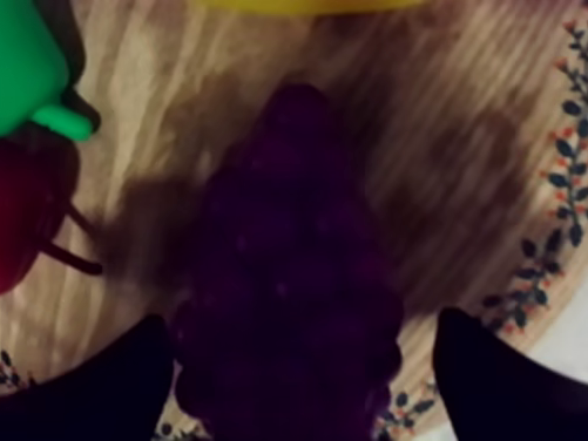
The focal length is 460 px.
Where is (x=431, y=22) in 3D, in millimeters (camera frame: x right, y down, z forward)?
(39, -57, 118)

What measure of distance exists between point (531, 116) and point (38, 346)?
0.195 meters

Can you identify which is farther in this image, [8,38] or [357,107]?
[357,107]

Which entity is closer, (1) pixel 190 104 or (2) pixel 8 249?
(2) pixel 8 249

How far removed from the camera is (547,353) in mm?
163

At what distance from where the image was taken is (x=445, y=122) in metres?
0.128

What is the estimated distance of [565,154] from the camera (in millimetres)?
126

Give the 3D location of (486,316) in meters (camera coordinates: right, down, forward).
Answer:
(0.067, 0.033, 0.146)

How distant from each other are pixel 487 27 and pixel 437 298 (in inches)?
3.51

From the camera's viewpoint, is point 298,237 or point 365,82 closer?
point 298,237

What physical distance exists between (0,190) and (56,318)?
67 millimetres

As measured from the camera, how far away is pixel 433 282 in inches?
5.74

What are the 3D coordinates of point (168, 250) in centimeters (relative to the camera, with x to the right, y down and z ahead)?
(-4.1, 1.0, 14.6)

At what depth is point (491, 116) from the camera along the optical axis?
12.6 centimetres

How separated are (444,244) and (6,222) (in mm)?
131

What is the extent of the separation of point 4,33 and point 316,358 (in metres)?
0.112

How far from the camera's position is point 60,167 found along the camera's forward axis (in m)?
0.135

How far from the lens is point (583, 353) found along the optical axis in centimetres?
16.4

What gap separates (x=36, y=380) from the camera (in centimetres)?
15.9

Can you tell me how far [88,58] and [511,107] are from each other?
0.425 feet

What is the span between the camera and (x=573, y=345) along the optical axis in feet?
0.532
